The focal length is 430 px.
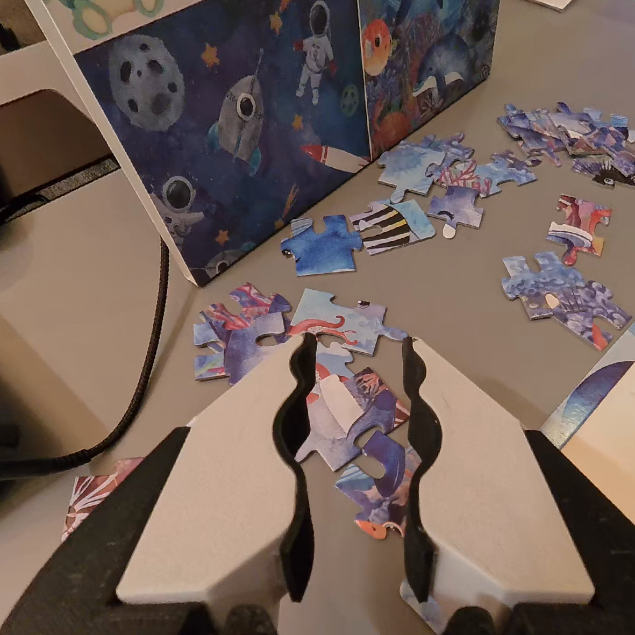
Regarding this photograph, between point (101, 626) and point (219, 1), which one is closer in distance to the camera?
point (101, 626)

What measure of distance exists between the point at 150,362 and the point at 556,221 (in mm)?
255

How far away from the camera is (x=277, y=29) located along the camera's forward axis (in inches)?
9.07

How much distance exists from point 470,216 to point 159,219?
7.15 inches

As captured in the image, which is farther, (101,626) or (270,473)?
(270,473)

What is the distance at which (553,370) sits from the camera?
8.32 inches

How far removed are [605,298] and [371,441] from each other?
163mm

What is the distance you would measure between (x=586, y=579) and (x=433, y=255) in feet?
0.737

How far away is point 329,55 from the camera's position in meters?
0.258

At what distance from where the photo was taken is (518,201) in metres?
0.291

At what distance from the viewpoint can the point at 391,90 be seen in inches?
11.90

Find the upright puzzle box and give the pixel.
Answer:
(275, 95)

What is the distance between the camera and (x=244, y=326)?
239 millimetres

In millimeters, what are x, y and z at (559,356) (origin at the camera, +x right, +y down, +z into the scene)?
(129, 22, 216)

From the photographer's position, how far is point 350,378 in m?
0.216

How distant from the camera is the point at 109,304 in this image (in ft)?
0.832

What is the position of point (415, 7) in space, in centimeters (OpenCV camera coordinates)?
(6.2, -18.0, 28.8)
